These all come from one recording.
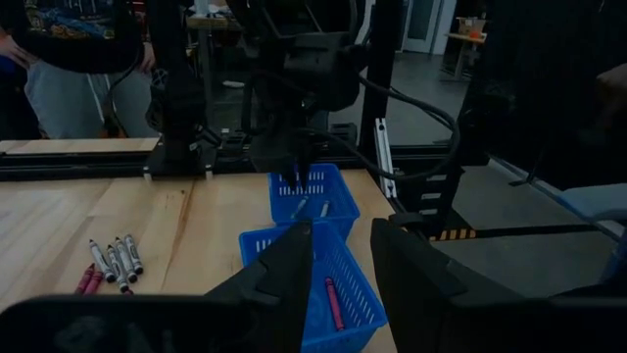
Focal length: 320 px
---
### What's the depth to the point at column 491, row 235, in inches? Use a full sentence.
Along the camera's viewing axis, the point at column 491, row 235 is 76.3 inches out.

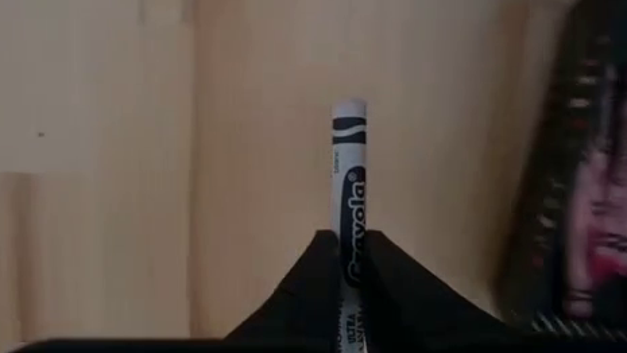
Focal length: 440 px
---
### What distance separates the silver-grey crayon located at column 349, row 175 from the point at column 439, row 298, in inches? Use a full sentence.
The point at column 439, row 298 lies at a distance from the silver-grey crayon located at column 349, row 175 of about 1.5 inches.

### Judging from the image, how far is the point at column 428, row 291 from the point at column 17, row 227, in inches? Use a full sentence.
Between the point at column 428, row 291 and the point at column 17, row 227, the distance is 7.7 inches.

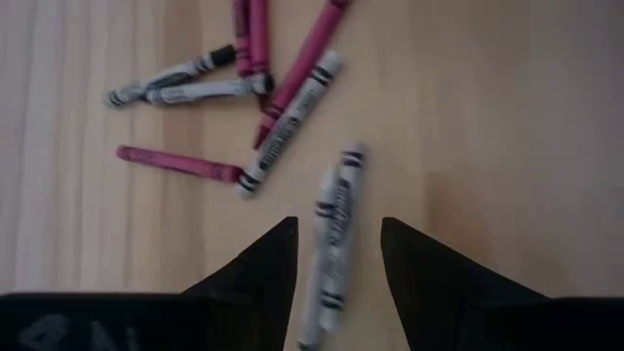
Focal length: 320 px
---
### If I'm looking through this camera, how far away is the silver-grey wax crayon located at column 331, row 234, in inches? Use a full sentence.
The scene depth at the silver-grey wax crayon located at column 331, row 234 is 5.4 inches.

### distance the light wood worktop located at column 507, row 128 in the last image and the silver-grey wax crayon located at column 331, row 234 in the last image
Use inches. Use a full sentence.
Taking depth into account, the light wood worktop located at column 507, row 128 in the last image and the silver-grey wax crayon located at column 331, row 234 in the last image are 3.3 inches apart.

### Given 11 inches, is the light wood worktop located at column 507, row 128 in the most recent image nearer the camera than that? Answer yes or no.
Yes

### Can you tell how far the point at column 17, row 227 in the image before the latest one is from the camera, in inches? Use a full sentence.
The distance from the camera to the point at column 17, row 227 in the image before the latest one is 7.7 inches.

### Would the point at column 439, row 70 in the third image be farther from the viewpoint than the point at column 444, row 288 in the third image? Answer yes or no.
Yes

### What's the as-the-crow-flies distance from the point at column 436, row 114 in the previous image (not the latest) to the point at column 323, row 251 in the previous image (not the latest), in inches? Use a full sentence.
A string stretched from the point at column 436, row 114 in the previous image (not the latest) to the point at column 323, row 251 in the previous image (not the latest) would measure 4.6 inches.

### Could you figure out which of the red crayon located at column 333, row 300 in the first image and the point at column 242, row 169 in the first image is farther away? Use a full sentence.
Of the red crayon located at column 333, row 300 in the first image and the point at column 242, row 169 in the first image, the one with the larger depth is the point at column 242, row 169 in the first image.

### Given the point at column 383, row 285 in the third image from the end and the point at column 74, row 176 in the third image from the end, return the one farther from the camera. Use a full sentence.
Between the point at column 383, row 285 in the third image from the end and the point at column 74, row 176 in the third image from the end, the one lying at greater depth is the point at column 74, row 176 in the third image from the end.

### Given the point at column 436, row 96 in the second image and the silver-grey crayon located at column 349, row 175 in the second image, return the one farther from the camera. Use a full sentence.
Between the point at column 436, row 96 in the second image and the silver-grey crayon located at column 349, row 175 in the second image, the more distant from the lens is the point at column 436, row 96 in the second image.

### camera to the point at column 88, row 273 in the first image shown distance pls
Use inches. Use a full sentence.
The point at column 88, row 273 in the first image shown lies at roughly 14.4 inches from the camera.

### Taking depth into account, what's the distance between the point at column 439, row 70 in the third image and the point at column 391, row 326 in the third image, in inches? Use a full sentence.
The direct distance between the point at column 439, row 70 in the third image and the point at column 391, row 326 in the third image works out to 4.4 inches.

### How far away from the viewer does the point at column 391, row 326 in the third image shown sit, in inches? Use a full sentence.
The distance between the lens and the point at column 391, row 326 in the third image shown is 5.1 inches.

